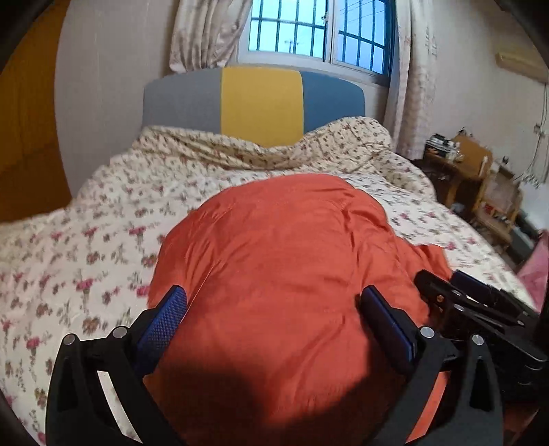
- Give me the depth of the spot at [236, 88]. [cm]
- Approximately 78.4 centimetres.
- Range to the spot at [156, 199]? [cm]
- About 36.4 centimetres.
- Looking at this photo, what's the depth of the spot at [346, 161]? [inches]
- It's about 37.1 inches away.
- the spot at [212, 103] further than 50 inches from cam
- No.
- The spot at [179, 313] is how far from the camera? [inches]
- It's about 3.7 inches away.
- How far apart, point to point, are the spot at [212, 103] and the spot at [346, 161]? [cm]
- 67.5 centimetres
